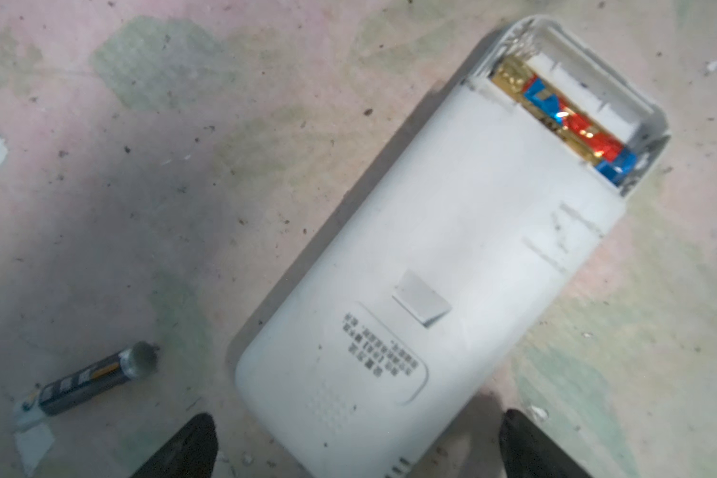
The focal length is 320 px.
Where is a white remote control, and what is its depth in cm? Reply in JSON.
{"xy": [423, 275], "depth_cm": 8.6}
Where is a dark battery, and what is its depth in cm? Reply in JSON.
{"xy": [96, 381], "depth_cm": 9.8}
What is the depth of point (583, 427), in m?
0.10
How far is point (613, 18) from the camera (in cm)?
9.9
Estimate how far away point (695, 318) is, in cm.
9.5
